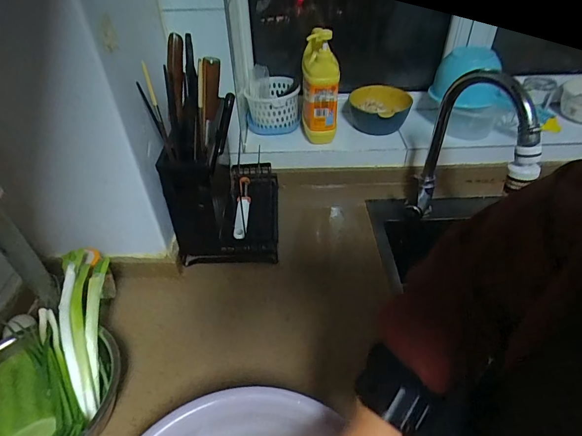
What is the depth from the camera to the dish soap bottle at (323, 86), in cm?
82.8
